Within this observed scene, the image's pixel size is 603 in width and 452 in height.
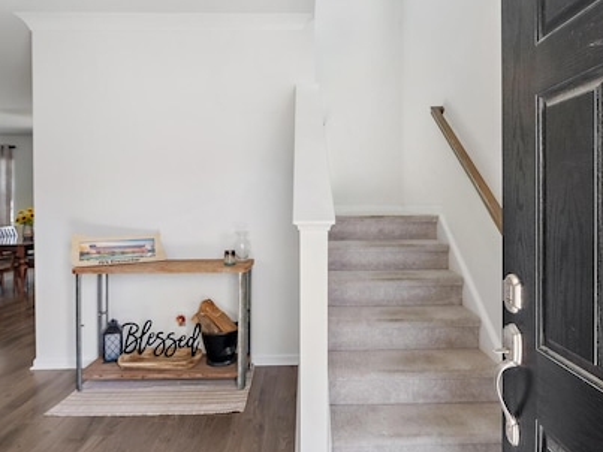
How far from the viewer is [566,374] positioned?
0.73 m

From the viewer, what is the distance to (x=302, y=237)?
182cm

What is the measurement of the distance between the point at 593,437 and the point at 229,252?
8.14ft

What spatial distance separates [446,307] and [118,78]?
8.92 ft

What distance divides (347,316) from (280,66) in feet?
5.98

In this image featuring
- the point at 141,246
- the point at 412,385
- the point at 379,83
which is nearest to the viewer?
the point at 412,385

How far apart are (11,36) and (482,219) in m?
3.77

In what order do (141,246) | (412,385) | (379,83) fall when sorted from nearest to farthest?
(412,385), (141,246), (379,83)

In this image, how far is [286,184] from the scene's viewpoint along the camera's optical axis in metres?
3.19

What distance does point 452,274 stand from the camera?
2.80 metres

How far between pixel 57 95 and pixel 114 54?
0.49m

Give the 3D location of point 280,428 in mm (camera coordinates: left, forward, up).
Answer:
(107, 2357, -1056)

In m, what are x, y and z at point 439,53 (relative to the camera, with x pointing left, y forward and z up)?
(-1.02, 3.18, 1.29)

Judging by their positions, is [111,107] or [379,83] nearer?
[111,107]

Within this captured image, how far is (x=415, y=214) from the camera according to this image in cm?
350

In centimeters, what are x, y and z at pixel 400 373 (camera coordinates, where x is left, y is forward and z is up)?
(-49, 218, -72)

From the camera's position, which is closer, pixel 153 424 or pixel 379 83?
pixel 153 424

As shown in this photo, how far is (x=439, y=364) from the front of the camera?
7.38ft

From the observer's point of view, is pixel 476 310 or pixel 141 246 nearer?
pixel 476 310

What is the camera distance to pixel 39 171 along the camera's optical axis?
3.14 m

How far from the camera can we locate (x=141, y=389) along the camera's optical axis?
9.40 ft

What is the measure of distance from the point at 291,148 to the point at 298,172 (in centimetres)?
112

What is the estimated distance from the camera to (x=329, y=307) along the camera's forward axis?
2.68 m
